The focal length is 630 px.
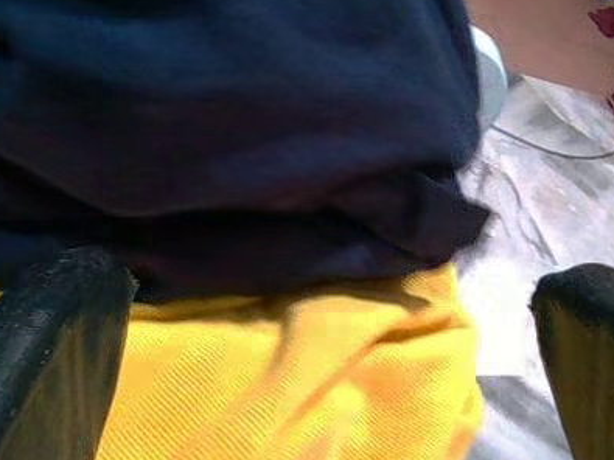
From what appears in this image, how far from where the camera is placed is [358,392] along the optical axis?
0.553ft

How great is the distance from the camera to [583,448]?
8.8cm

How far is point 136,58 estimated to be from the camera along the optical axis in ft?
0.443

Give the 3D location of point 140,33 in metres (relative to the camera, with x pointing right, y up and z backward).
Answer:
(-0.035, 0.041, -0.137)

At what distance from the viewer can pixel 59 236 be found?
0.157 meters

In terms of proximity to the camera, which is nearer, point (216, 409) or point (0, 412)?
point (0, 412)

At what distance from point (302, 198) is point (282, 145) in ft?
0.057

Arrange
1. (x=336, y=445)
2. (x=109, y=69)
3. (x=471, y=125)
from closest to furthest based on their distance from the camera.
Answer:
(x=109, y=69)
(x=336, y=445)
(x=471, y=125)

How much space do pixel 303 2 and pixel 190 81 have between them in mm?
31

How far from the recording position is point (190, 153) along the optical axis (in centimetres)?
14.9

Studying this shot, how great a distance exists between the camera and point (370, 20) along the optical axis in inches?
5.91

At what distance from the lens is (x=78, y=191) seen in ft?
0.495

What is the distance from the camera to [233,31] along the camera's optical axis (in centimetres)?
13.9

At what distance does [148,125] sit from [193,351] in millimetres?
55

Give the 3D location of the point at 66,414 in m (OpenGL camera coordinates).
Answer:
(-0.029, -0.022, -0.073)

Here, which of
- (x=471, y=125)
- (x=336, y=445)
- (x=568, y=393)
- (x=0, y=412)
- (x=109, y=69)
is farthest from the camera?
(x=471, y=125)

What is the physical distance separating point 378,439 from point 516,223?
4.215 feet

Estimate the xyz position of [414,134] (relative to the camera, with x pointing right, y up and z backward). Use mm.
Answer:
(27, 24, -164)

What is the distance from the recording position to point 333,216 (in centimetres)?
17.8

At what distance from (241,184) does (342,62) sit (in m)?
0.037

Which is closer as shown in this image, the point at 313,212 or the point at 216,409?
the point at 216,409

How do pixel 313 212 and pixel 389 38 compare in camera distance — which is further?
pixel 313 212

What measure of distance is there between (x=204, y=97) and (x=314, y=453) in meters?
0.088
